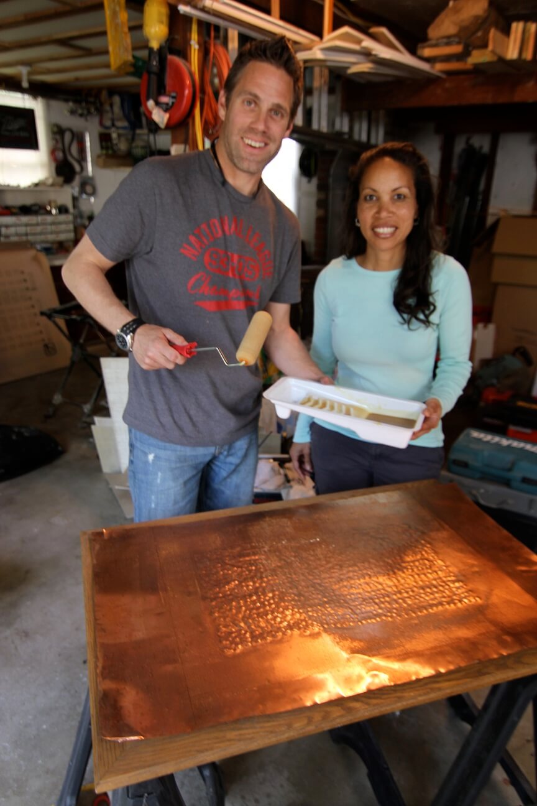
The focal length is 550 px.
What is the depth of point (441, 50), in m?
2.66
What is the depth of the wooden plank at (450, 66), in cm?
292.4
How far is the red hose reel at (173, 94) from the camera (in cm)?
225.2
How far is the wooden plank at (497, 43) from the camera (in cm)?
249.2
